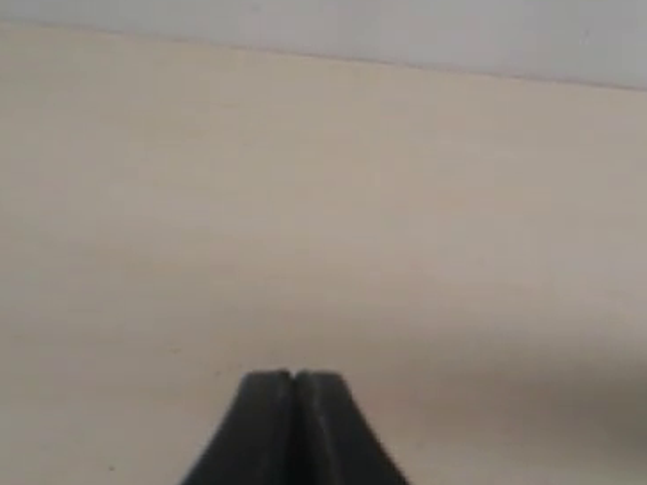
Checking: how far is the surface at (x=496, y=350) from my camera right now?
Approx. 41.5cm

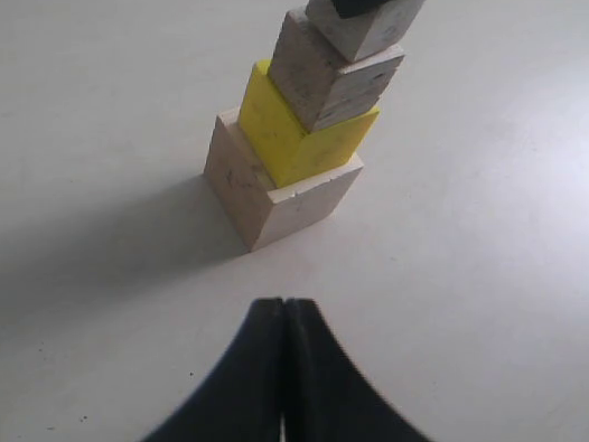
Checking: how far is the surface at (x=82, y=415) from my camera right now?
Approx. 34.9cm

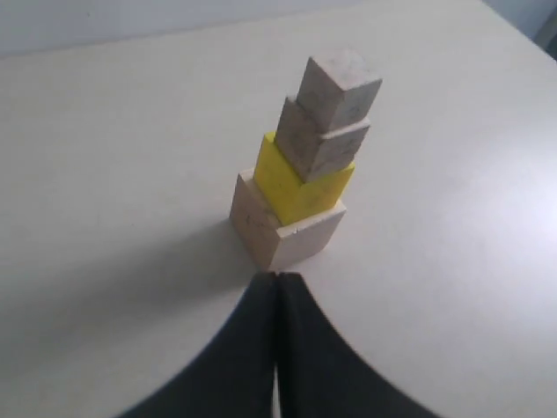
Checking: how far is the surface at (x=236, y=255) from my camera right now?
Approx. 45.9cm

